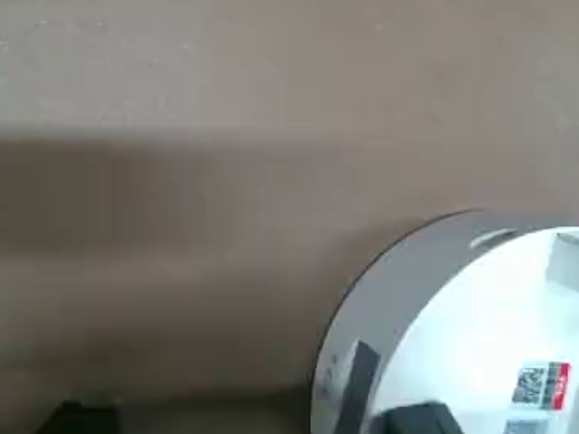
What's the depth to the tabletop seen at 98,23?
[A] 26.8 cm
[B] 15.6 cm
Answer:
[B]
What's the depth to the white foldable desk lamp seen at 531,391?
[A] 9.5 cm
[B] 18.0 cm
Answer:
[B]
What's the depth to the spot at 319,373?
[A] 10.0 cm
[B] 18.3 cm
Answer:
[B]
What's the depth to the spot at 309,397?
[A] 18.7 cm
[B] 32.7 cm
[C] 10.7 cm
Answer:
[A]
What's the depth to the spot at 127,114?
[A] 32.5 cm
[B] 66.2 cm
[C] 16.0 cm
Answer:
[C]
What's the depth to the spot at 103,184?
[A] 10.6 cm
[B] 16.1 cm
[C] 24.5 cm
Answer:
[B]
